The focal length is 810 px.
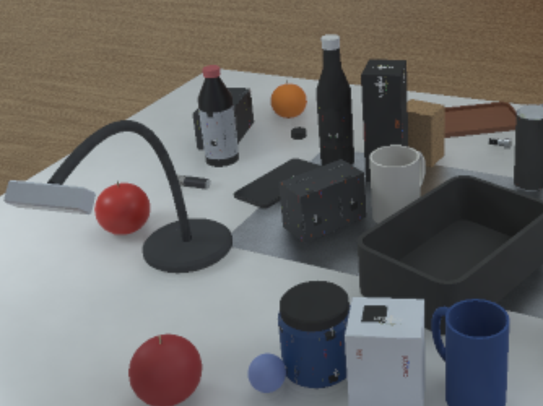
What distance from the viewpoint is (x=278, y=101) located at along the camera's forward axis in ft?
5.191

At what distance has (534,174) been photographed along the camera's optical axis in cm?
125.3

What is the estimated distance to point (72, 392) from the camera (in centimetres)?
98.5

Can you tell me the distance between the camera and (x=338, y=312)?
2.959 feet

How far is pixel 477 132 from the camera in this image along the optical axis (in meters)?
1.474

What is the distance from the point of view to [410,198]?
120.1 cm

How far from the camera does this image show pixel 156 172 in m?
1.458

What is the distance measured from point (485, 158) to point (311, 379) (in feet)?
2.066

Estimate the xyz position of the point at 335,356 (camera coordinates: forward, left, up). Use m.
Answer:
(0.917, -0.072, -0.170)

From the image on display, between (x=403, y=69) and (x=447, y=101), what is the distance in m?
0.376

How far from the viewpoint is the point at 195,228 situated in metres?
1.243

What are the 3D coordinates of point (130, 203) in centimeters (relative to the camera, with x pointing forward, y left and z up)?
(124.1, 20.7, 0.0)

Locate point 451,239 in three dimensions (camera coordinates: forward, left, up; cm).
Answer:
(117.2, -26.2, -5.4)

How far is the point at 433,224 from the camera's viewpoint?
1.174 metres
